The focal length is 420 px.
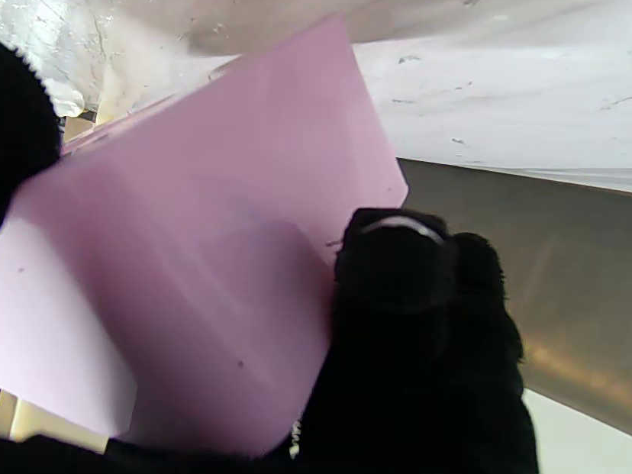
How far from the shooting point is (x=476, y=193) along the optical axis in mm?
448

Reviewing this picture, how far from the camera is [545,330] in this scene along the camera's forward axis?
40.4 cm

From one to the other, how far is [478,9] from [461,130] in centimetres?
16.5

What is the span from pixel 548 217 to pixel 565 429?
0.596 feet

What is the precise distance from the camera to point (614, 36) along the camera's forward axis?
14.8 cm

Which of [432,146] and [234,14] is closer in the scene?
[234,14]

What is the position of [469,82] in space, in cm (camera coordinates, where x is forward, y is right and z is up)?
(21.4, 7.1, 7.4)

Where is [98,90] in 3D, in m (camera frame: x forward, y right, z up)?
(0.488, -0.274, 0.186)

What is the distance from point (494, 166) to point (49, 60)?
1.441 ft

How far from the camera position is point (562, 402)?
39.3 cm

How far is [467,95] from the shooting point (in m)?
0.235

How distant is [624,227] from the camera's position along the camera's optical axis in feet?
1.273

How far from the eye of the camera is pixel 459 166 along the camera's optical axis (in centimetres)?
46.0

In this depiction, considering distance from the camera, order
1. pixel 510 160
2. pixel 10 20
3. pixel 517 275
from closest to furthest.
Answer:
pixel 10 20, pixel 510 160, pixel 517 275

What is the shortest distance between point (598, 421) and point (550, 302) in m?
0.099

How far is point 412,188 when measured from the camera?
0.480 meters

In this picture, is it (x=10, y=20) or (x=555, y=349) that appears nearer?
(x=10, y=20)
